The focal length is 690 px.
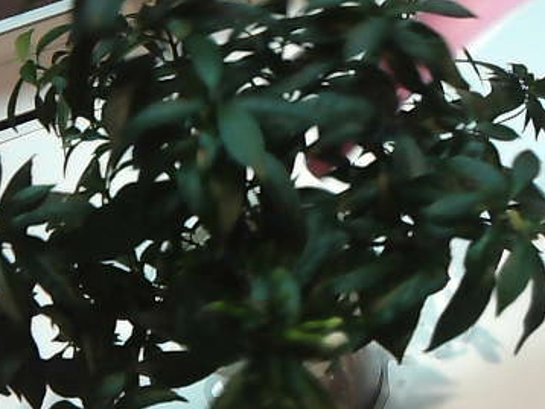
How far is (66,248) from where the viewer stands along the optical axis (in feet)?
0.723

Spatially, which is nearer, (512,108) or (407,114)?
(407,114)

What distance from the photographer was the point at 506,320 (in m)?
0.455

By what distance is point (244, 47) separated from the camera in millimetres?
217

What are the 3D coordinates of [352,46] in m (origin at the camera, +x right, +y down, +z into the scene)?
(0.024, -0.048, 0.209)

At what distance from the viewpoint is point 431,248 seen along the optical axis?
0.188 m

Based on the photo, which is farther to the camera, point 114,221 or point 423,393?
point 423,393

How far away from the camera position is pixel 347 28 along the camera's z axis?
21.3 centimetres

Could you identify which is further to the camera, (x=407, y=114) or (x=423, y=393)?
(x=423, y=393)

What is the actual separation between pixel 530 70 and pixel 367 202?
1.415ft

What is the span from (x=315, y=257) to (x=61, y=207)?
0.087 meters

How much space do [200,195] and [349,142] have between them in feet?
0.155

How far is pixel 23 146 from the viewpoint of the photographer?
642 millimetres

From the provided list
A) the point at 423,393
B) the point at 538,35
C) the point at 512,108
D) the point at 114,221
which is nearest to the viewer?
the point at 114,221

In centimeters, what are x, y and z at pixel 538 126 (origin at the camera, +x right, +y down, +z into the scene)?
(12.0, -3.5, 30.4)

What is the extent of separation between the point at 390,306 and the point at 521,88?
0.164 m

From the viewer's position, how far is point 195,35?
0.667 feet

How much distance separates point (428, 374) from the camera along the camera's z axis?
1.460ft

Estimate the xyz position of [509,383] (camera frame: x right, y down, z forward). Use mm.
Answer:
(150, 114, 431)

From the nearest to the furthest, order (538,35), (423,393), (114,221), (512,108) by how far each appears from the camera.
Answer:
(114,221) < (512,108) < (423,393) < (538,35)

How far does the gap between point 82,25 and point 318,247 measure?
0.293ft

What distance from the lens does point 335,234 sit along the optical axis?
19.6 centimetres

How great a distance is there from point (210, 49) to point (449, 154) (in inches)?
3.10
